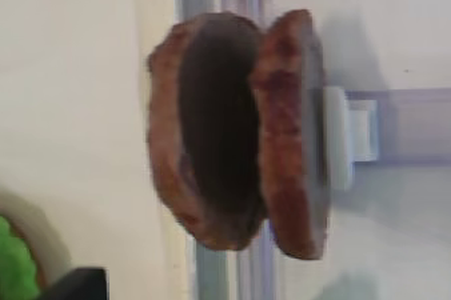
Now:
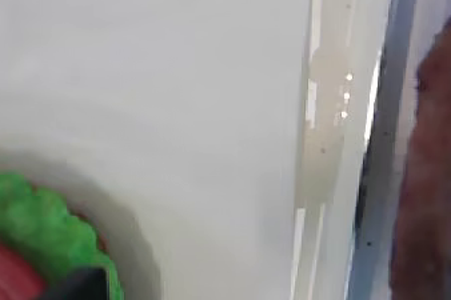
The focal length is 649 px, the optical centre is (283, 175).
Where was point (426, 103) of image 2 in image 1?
[152, 79]
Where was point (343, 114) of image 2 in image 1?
hidden
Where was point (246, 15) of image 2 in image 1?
[97, 49]
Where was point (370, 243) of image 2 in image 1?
hidden
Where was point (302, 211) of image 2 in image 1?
hidden
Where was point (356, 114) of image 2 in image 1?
hidden
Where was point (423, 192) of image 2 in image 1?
[155, 134]
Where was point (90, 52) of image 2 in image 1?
out of view
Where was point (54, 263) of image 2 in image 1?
out of view
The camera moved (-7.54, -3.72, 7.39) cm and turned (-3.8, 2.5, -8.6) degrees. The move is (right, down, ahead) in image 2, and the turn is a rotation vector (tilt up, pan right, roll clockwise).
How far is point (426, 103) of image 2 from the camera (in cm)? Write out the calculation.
Match in image 1: (152, 79)
Lens distortion: small
Without the rotation = (152, 79) rotated by (3.8, -2.5, 8.6) degrees = (140, 12)
Disparity in x = 140 − 426 = -286 px
Pixels from centre = 140 − 283 = -143 px
Depth = (focal length × move right − pixels from centre × move ahead) ÷ disparity = (649 × (-7.54) − (-143) × 7.39) ÷ (-286) = (-4893.46 − (-1056.77)) ÷ (-286) = -3836.69 ÷ (-286) = 13.4 cm
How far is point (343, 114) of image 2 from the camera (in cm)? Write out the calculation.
Match in image 1: hidden, so can't triangulate
Depth ≈ 22.1 cm
